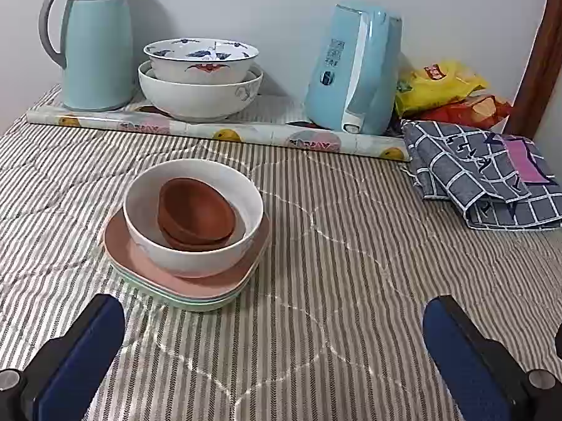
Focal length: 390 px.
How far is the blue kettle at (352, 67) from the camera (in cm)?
59.9
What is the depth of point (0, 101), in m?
0.677
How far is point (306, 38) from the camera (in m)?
0.658
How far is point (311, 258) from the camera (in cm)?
39.7
